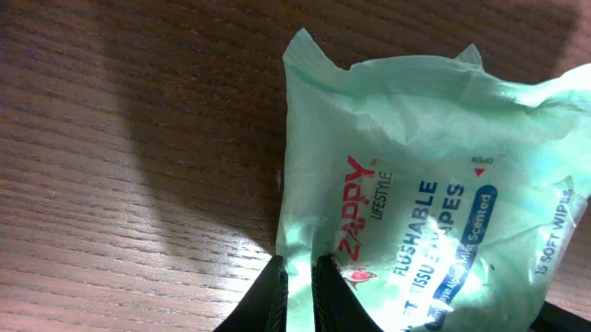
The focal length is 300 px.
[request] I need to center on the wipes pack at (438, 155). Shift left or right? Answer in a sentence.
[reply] Relative to the end effector, the wipes pack at (438, 155) falls on the right.
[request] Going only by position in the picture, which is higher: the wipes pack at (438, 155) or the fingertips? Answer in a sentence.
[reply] In the picture, the wipes pack at (438, 155) appears higher than the fingertips.
